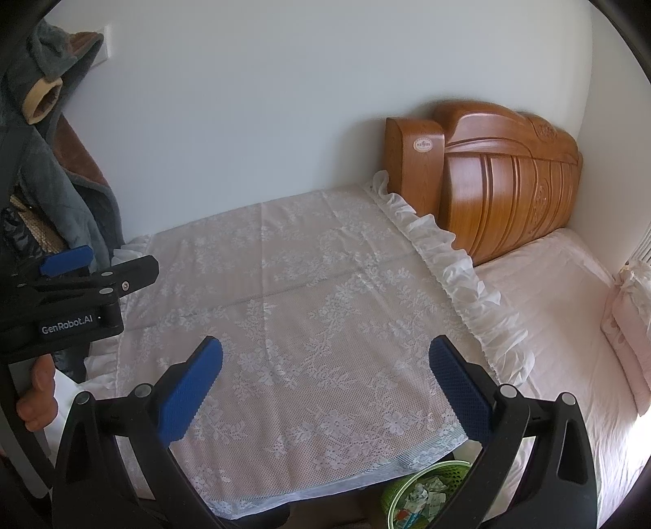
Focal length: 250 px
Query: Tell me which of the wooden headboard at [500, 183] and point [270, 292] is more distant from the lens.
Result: wooden headboard at [500, 183]
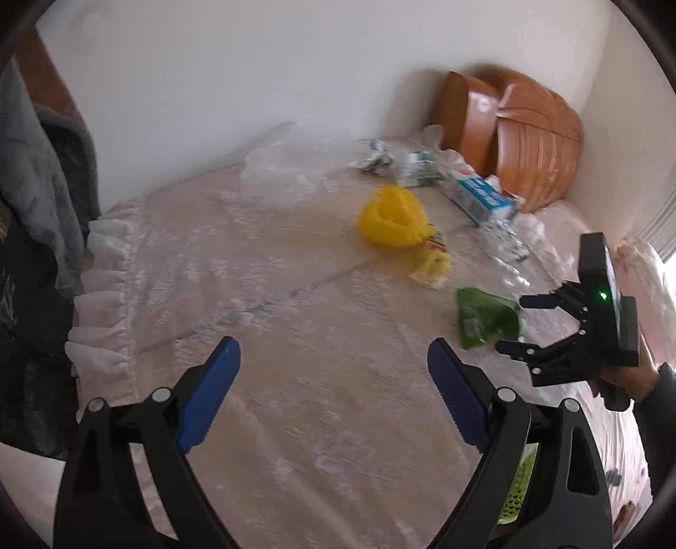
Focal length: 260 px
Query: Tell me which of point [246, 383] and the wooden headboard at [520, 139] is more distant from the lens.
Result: wooden headboard at [520, 139]
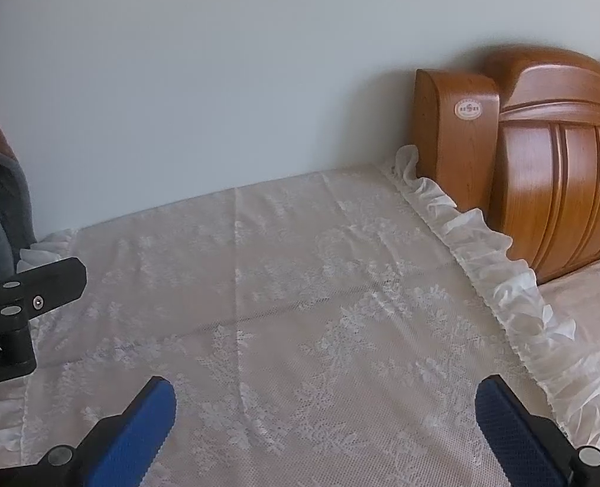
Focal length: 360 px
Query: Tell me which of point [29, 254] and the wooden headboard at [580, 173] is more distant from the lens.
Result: wooden headboard at [580, 173]
